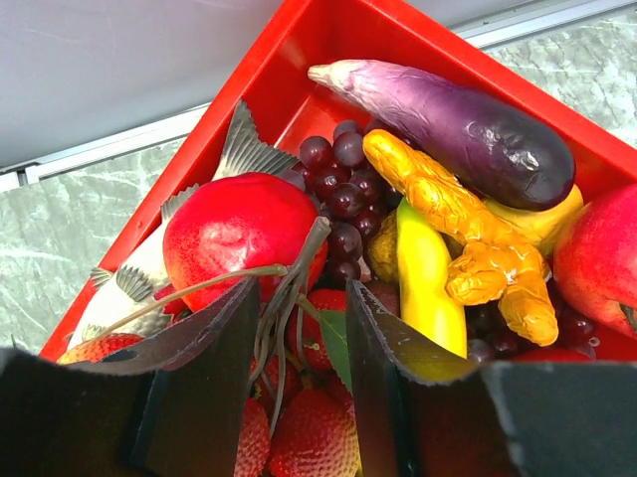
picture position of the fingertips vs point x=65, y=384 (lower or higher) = higher
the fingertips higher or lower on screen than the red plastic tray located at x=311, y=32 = lower
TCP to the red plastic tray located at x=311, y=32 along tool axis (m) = 0.167
